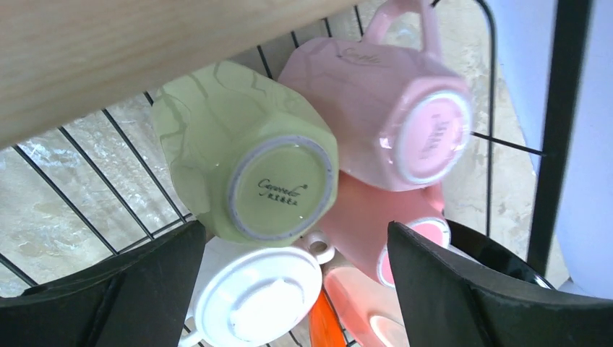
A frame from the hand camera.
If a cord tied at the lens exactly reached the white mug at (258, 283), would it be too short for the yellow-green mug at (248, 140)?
no
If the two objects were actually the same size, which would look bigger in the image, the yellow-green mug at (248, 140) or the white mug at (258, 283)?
the yellow-green mug
